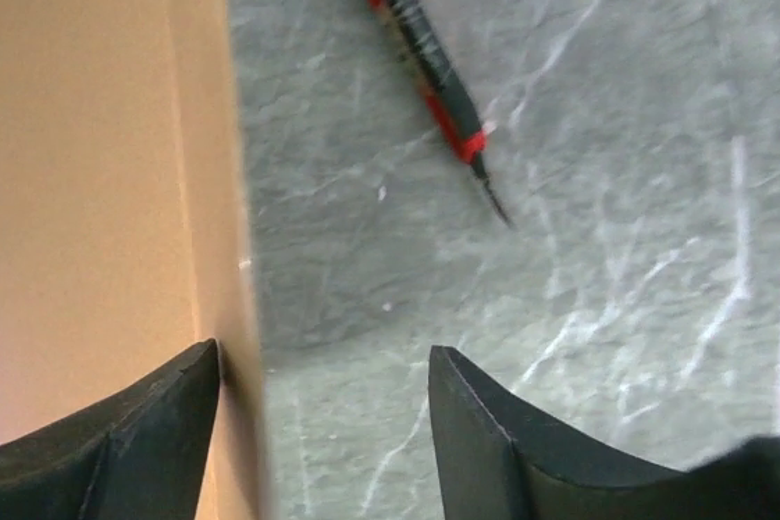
With respect to the gripper tips, the lateral displacement of the red-and-black knife is 3.9cm to the right.
In this image, the depth of the red-and-black knife is roughly 31.6cm.
